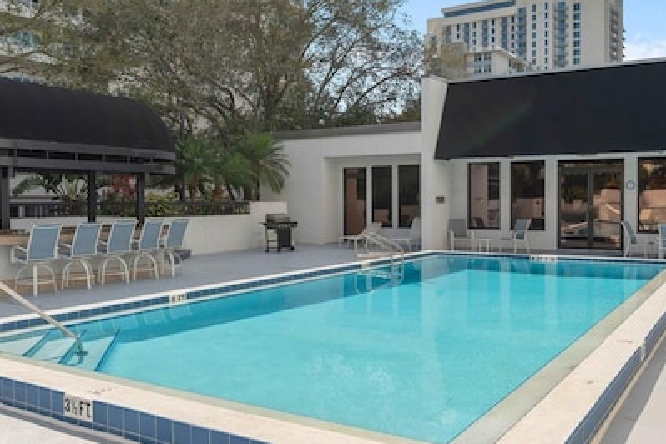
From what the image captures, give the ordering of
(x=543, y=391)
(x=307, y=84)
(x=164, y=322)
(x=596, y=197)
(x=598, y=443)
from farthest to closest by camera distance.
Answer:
(x=307, y=84) → (x=596, y=197) → (x=164, y=322) → (x=543, y=391) → (x=598, y=443)

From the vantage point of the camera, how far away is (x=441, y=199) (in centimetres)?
1844

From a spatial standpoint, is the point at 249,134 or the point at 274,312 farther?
the point at 249,134

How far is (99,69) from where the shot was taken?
19332 mm

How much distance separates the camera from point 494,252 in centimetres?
1719

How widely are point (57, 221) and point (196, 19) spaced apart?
894cm

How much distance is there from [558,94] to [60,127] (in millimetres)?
11761

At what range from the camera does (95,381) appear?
17.0 feet

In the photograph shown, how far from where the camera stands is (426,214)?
17917 millimetres

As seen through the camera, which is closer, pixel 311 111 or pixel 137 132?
pixel 137 132

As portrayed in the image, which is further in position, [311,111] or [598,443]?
[311,111]

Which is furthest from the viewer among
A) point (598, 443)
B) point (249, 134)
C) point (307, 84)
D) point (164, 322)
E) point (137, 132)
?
point (307, 84)

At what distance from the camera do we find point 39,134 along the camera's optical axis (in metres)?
12.1

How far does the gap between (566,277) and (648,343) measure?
21.1 ft

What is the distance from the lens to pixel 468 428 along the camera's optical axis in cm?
475

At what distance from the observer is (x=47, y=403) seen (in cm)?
491

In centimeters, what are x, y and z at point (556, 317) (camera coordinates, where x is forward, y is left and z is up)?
(881, -307, -132)

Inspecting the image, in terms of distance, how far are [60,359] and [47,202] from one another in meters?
10.7

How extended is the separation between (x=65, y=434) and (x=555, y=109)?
14.9 metres

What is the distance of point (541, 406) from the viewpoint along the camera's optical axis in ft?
13.8

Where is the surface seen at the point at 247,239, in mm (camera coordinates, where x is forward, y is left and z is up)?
(19155, 2445, -501)

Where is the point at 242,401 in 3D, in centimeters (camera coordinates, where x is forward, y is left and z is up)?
(553, 74, -149)

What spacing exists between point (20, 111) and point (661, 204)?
14.5m
